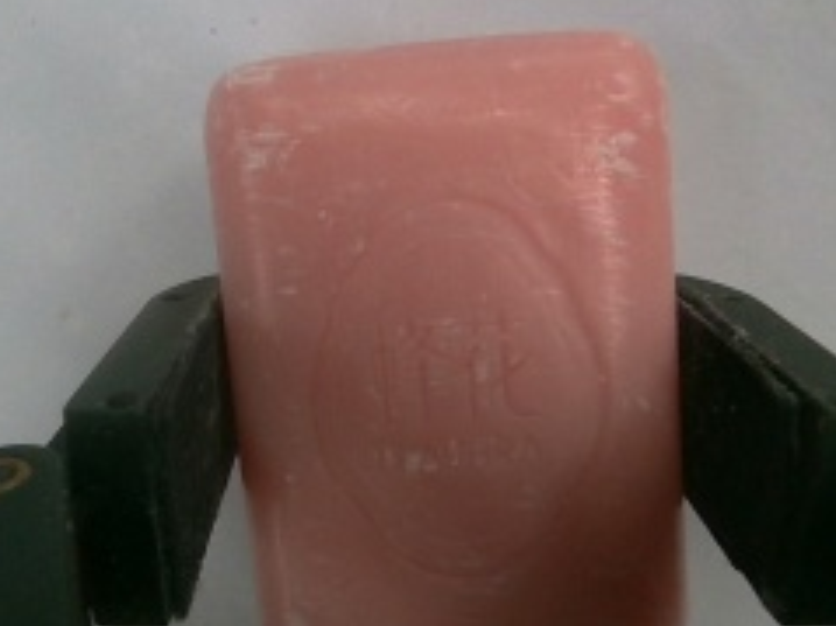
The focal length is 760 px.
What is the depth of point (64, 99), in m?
0.110
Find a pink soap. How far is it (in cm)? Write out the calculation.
Pixel: (442, 173)
Endpoints: (233, 378), (673, 349)
Size in the image = √((673 − 233)² + (378 − 349)²) = 441 px
Actual size ≈ 4.5 cm
Depth = focal length × actual size ÷ size in the image = 760 × 4.5 ÷ 441 = 7.8 cm
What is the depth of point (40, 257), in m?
0.113
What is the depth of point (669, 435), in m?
0.078
